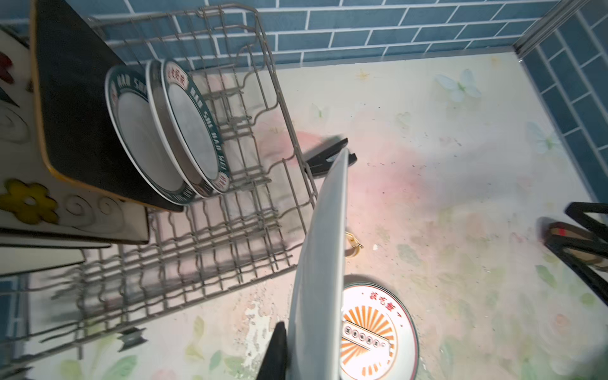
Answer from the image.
Any idea how far the spot at x=98, y=183 is from the spot at x=107, y=265 (centimetres)? Tell me briefly.
I get 19.9 cm.
What depth would a depth sensor at the camera report for the spot at x=482, y=262 (centimetres)? Tell me briefly.
Roughly 41.3 cm.
So how far away from us is the spot at x=214, y=360 in this picture (centimetres)? Tell me briefly.
About 33.1 cm from the camera.
